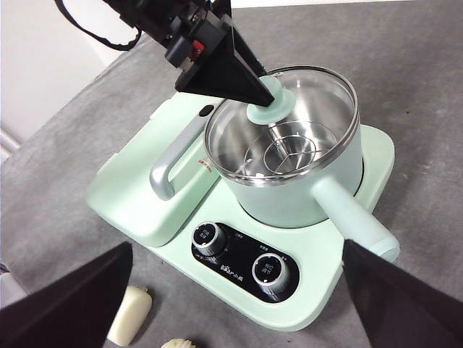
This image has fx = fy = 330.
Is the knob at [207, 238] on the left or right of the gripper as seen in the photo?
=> left
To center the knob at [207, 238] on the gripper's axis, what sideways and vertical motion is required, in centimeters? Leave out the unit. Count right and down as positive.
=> (-3.2, 12.2)
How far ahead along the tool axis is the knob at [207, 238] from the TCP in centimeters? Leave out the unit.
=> 19.9
